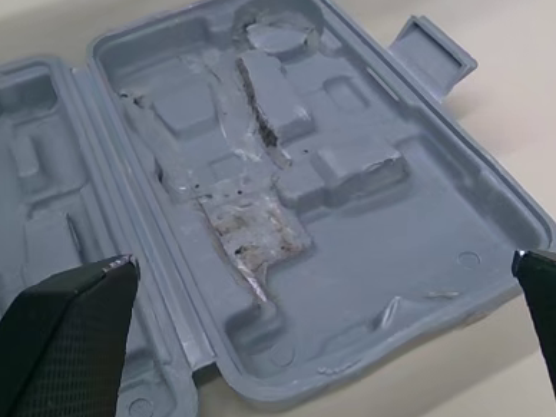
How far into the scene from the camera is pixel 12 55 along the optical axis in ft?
0.989

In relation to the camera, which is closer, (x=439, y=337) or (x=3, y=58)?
(x=439, y=337)

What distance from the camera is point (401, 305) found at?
16.8 cm

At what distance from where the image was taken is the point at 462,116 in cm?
25.4

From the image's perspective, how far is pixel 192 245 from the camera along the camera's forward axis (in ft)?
0.642

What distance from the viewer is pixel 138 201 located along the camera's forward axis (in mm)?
208

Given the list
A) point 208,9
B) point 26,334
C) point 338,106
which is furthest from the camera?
point 208,9

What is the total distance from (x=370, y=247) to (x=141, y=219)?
0.082 metres

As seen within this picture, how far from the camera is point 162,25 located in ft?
0.907

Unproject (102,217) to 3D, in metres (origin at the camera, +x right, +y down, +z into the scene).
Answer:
(-0.064, 0.003, 0.205)

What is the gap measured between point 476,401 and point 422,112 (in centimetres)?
11.3

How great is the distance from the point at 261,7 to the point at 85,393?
0.249 m

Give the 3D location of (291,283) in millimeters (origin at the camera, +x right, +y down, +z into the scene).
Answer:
(5, 25, 193)

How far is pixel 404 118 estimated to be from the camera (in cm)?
23.4

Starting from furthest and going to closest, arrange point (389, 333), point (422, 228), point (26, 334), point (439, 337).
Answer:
point (422, 228) > point (439, 337) > point (389, 333) > point (26, 334)

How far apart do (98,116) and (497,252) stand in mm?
167

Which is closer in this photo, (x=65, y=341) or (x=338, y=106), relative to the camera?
(x=65, y=341)

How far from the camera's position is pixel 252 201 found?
21.6 cm

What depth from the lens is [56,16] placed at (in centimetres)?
32.3

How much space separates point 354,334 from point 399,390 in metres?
0.021

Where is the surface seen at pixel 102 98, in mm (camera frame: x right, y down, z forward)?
(-76, -48, 245)

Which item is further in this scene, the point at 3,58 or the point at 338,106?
the point at 3,58

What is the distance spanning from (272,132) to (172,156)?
0.142 ft
